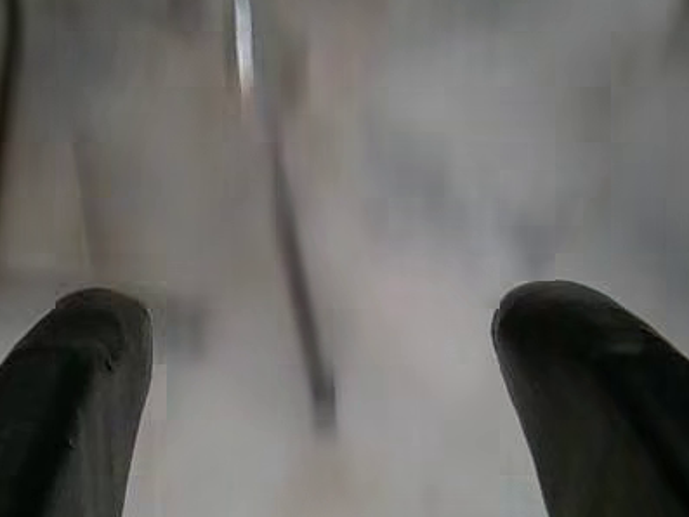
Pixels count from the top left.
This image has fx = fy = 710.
Prompt: Out of the surface at (x=132, y=420) and the surface at (x=514, y=65), which one is the farther away?
Response: the surface at (x=514, y=65)

Prompt: is the surface at (x=434, y=479) more distant from the lens than the surface at (x=98, y=189)
Write 1 for yes and 0 for no.
Response: 0

Prompt: Compute the depth of the surface at (x=346, y=80) in camera coordinates. [centimeters] No need to be exact.
Response: 84 centimetres

Prompt: What's the camera's distance to the surface at (x=176, y=434) in centimeters? No need to be exact.
Response: 71 centimetres

Prompt: Distance of the surface at (x=98, y=189) relative to the surface at (x=379, y=332) in centimeters? No need to be exact.
Response: 37 centimetres

Prompt: What's the straight distance from the surface at (x=434, y=479) over to the surface at (x=132, y=420) in centimeters? No need to be exact.
Response: 62 centimetres

Prompt: I'd like to know the distance between the surface at (x=346, y=80) and the surface at (x=176, y=434). [centimeters] No need to be exact.
Response: 45 centimetres

